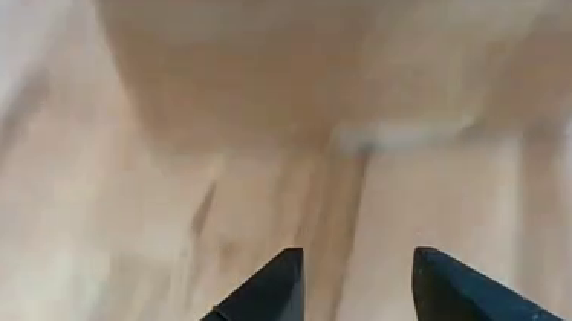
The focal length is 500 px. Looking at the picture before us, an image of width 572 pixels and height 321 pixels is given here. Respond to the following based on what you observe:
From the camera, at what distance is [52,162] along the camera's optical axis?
0.687 feet

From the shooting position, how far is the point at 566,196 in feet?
0.726

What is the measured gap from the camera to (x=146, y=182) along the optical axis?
0.208m

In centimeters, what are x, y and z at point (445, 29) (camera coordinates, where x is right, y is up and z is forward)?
(5.0, 4.1, 15.4)

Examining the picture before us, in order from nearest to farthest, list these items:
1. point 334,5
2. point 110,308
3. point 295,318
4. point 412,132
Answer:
point 295,318
point 334,5
point 110,308
point 412,132

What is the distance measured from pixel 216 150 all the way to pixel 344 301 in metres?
0.085

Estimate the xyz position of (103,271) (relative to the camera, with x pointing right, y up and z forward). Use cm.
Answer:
(-6.8, -4.2, 18.8)

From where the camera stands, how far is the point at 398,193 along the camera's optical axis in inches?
8.47

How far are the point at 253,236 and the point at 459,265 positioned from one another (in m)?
0.118

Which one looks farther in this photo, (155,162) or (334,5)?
(155,162)

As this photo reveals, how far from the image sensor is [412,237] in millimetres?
205

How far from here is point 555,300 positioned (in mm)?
195

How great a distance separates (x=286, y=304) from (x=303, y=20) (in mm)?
98

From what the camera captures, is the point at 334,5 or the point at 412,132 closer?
the point at 334,5

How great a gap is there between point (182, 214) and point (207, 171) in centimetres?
2.2

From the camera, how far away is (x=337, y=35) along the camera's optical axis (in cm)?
15.6

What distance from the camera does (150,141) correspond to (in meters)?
0.218

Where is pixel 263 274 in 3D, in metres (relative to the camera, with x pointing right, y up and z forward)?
(-0.004, -0.020, 0.088)

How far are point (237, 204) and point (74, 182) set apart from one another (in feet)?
0.217

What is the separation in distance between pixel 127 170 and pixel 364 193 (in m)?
0.100

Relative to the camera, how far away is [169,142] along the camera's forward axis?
21.8 cm

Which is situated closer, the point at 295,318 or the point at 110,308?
the point at 295,318

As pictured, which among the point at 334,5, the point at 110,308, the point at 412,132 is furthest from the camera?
the point at 412,132
